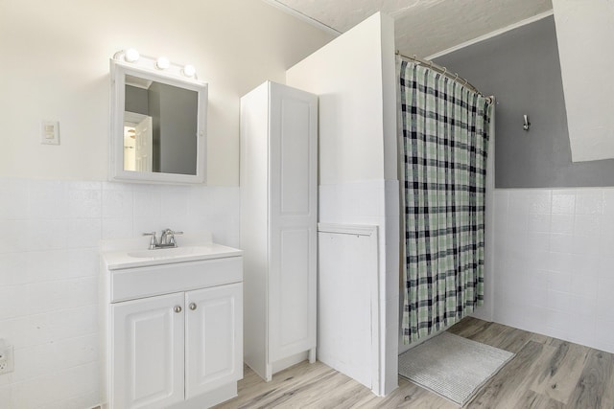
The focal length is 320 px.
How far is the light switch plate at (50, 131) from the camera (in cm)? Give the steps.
Opposite edges: (50, 120), (50, 144)
Real span ≈ 11.7 cm
Apparent span = 144 - 120 = 24 px
Depth = focal length · real span / apparent span = 320 · 11.7 / 24 = 156.0 cm
